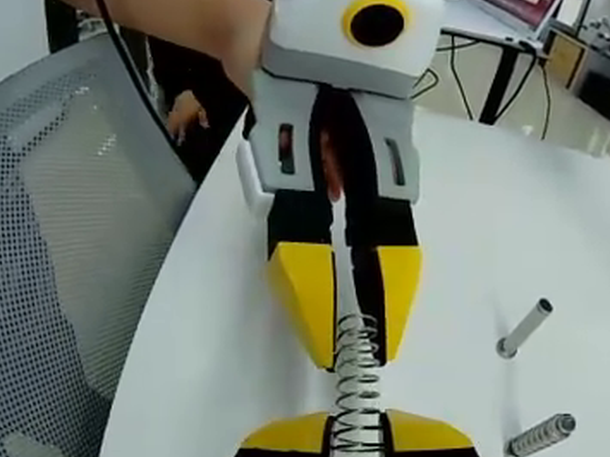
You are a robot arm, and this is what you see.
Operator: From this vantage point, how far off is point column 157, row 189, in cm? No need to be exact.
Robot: 30 centimetres
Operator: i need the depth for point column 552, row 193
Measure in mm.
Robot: 389 millimetres
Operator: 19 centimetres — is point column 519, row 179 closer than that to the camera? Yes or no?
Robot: No
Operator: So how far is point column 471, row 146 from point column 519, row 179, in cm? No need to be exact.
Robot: 8 centimetres
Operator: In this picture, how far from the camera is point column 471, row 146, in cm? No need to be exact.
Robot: 45 centimetres
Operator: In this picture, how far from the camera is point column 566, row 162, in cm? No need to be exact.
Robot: 47 centimetres
